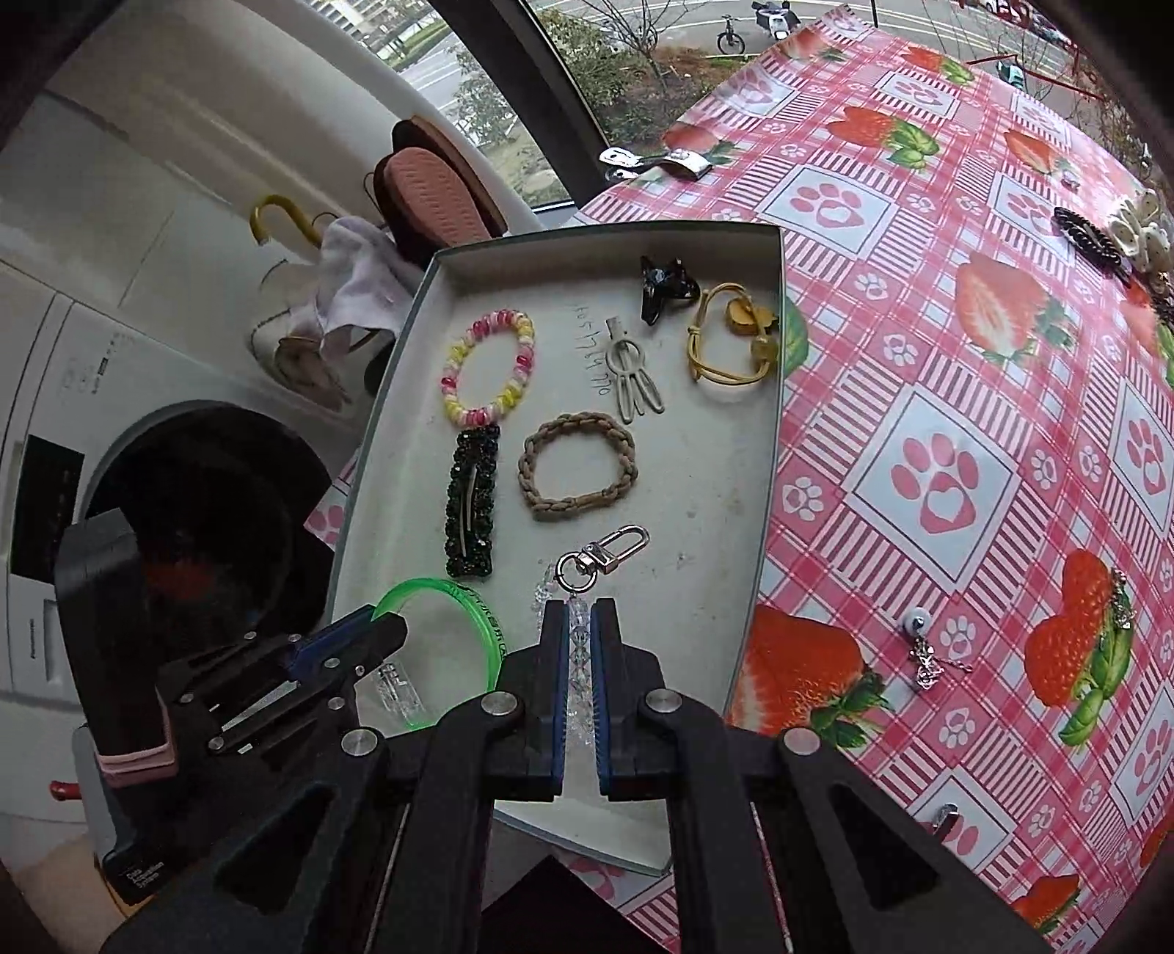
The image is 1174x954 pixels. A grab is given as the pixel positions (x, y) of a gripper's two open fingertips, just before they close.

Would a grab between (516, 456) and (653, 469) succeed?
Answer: Yes

